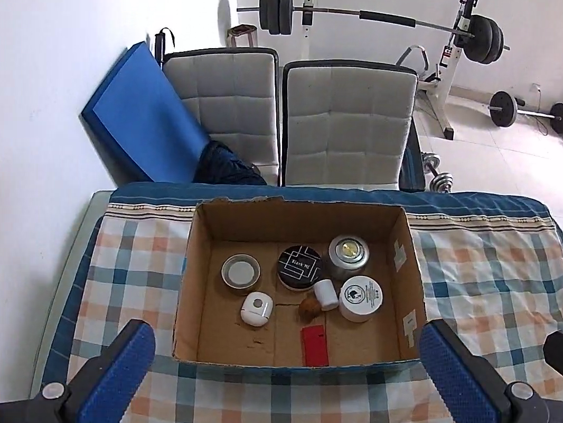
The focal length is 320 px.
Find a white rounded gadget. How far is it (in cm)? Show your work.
Location: (256, 310)
Edge pixels: (251, 325), (262, 292)
Apparent span = sqrt((262 - 251)^2 + (325 - 292)^2) = 35 px
True span ≈ 5.2 cm
Depth = focal length * true span / apparent span = 320 * 5.2 / 35 = 47.5 cm
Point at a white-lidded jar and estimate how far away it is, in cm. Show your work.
Location: (361, 299)
Edge pixels: (360, 275), (360, 322)
Apparent span = 322 - 275 = 47 px
True span ≈ 6.9 cm
Depth = focal length * true span / apparent span = 320 * 6.9 / 47 = 47.0 cm
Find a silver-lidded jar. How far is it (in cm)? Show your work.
Location: (241, 272)
Edge pixels: (227, 285), (254, 258)
Apparent span = sqrt((254 - 227)^2 + (285 - 258)^2) = 38 px
True span ≈ 5.9 cm
Depth = focal length * true span / apparent span = 320 * 5.9 / 38 = 49.7 cm
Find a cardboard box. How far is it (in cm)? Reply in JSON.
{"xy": [183, 291], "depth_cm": 39.6}
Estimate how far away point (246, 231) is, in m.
0.53
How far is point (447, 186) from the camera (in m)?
1.46
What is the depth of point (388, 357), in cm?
43.4
